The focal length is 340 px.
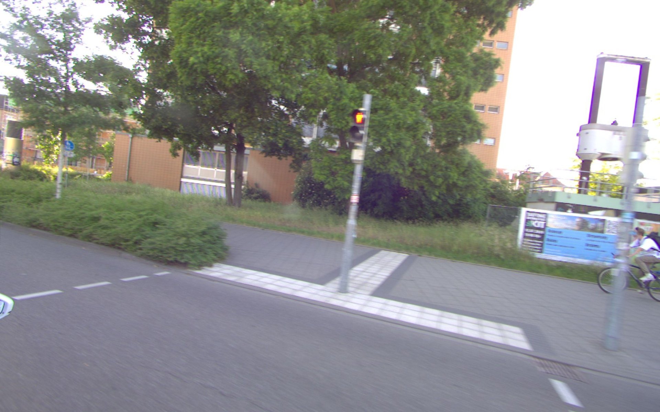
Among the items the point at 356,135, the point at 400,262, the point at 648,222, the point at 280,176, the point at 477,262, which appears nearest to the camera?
the point at 356,135

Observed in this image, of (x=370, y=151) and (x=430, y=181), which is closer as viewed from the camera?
(x=370, y=151)

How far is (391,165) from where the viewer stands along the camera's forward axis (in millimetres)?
12752

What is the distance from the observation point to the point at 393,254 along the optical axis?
11.0 m

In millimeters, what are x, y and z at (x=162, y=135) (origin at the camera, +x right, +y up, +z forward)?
(-8221, 3748, 16478)

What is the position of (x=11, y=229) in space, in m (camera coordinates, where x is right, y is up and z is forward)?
(-8.14, -0.35, 8.63)

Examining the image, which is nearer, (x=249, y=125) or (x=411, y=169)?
(x=249, y=125)

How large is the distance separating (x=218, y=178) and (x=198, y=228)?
23276 millimetres

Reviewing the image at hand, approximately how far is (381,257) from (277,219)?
5920 mm

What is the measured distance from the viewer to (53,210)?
8689mm

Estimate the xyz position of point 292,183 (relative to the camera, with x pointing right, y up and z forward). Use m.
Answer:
(-3.22, 2.54, 28.15)

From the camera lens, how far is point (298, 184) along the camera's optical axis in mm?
25760

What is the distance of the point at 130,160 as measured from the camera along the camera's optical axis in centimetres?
2947

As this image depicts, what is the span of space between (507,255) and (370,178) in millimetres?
11411

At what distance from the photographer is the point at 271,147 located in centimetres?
1397

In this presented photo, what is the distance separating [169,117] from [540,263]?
15.6 meters

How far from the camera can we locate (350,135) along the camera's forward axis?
18.9 ft

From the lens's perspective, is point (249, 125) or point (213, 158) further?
point (213, 158)

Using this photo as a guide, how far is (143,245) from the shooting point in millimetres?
6836

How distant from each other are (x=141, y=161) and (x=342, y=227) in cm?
2320

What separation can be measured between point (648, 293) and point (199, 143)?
19694mm

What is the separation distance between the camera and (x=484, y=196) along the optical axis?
23.2 metres

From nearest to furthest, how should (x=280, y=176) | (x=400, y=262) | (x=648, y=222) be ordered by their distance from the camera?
(x=400, y=262)
(x=648, y=222)
(x=280, y=176)
